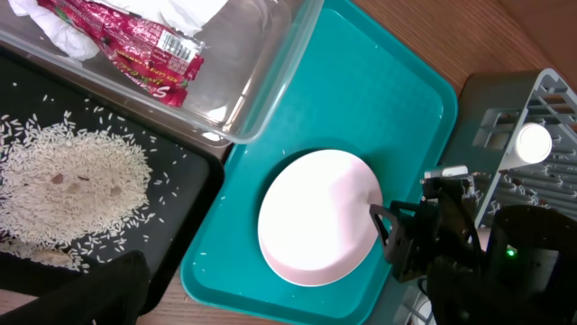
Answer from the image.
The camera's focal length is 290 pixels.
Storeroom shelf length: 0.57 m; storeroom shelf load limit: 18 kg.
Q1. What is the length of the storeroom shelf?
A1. 0.57 m

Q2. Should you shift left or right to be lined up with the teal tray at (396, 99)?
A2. right

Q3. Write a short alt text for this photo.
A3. Robot gripper at a plate on a tray

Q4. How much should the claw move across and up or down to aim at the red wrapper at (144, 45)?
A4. 0.133 m left, 0.052 m up

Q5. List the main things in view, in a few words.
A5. Teal tray, pale plate, black tray with rice-like grains, clear container, red wrapper, grey rack, black gripper

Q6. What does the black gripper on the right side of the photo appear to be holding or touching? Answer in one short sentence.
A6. It appears to be at the edge of the round, pale pink plate.

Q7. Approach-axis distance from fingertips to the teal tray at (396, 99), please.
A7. approximately 0.356 m

